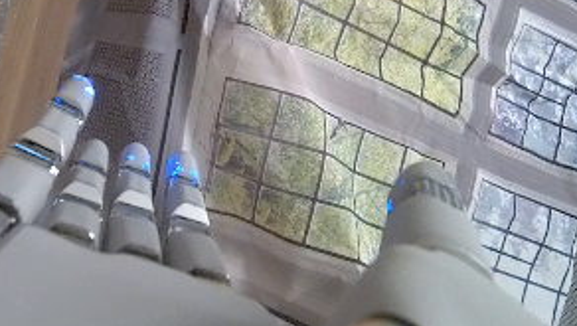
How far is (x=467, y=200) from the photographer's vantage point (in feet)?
2.311

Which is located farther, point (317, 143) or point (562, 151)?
point (562, 151)

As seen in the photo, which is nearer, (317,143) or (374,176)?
(317,143)

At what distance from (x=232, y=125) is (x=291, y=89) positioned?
83 mm

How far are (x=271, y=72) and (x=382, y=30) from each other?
17.2cm

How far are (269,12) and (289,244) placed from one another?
0.268 metres

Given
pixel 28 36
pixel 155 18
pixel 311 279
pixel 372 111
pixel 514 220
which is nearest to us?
pixel 28 36

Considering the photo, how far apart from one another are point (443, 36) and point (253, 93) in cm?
29.4

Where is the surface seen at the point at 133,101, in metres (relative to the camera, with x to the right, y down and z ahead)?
(-0.196, -0.072, 0.526)

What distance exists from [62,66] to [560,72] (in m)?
0.729

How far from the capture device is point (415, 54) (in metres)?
0.656

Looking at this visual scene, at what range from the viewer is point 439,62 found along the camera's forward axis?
2.220ft

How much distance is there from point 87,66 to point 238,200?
25.5 centimetres

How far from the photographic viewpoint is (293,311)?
581 millimetres

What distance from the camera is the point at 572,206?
0.789 m

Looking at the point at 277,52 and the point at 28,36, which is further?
the point at 277,52

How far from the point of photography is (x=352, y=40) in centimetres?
60.6

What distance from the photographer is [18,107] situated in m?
0.367

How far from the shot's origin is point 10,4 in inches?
11.40

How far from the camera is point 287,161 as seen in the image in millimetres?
554

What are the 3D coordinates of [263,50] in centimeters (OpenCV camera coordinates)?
(-3.4, -12.9, 54.7)

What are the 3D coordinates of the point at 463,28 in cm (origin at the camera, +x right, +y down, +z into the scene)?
(23.3, -17.5, 69.0)

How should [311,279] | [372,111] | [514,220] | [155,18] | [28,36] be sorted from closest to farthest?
[28,36] < [155,18] < [311,279] < [372,111] < [514,220]
